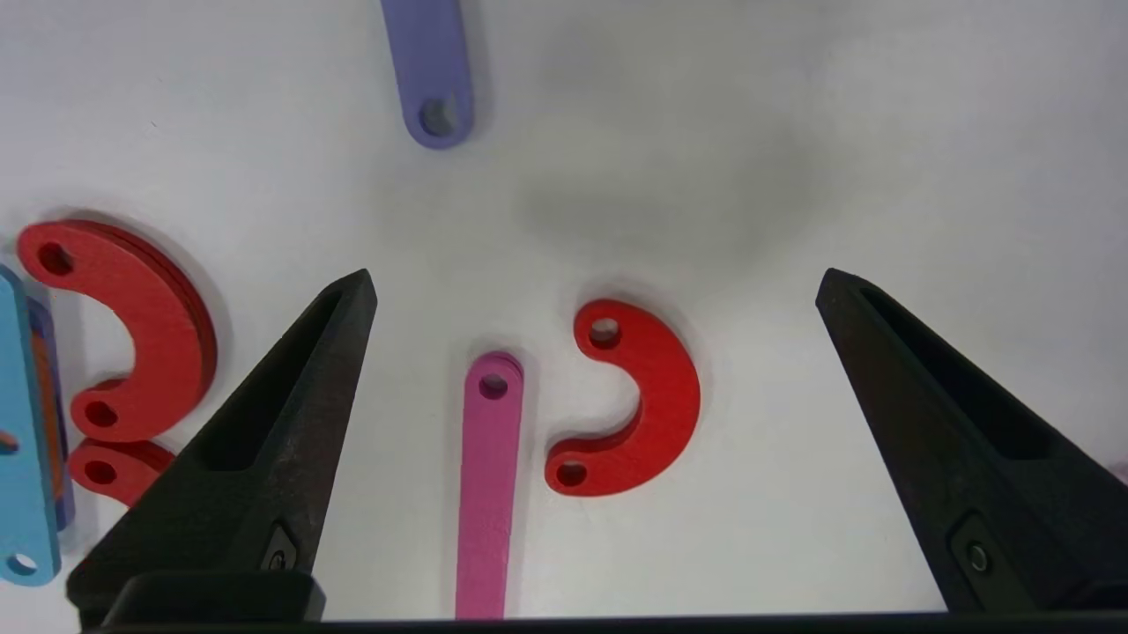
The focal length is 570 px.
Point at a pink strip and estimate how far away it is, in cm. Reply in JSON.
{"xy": [495, 381], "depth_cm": 18.1}
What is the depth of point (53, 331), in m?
0.173
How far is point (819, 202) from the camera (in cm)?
16.2
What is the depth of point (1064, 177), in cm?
16.0
